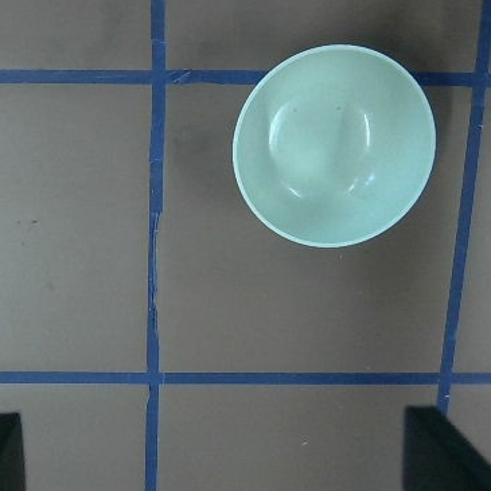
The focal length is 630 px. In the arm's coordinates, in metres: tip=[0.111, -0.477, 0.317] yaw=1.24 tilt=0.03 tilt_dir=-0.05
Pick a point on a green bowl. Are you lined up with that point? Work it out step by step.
Green bowl: at (335, 131)
Where the gripper would land: (175, 214)
Offset right in the image ≈ 0.120 m
Offset up in the image ≈ 0.060 m
Image right, in the arm's axes = (cos(yaw), sin(yaw)) = (cos(1.24), sin(1.24)) = (0.325, 0.946)
Image up, in the arm's axes = (-sin(yaw), cos(yaw)) = (-0.946, 0.325)
Move = offset right × image right + offset up × image up = 0.120 × (0.325, 0.946) + 0.060 × (-0.946, 0.325) = (-0.018, 0.133) m
Target = tip + move = (0.111, -0.477) + (-0.018, 0.133) = (0.093, -0.344) m
Distance to move = √((-0.018)² + 0.133²) = 0.134 m
Lined up (within 0.02 m)? 0.134 ≥ 0.02, so no
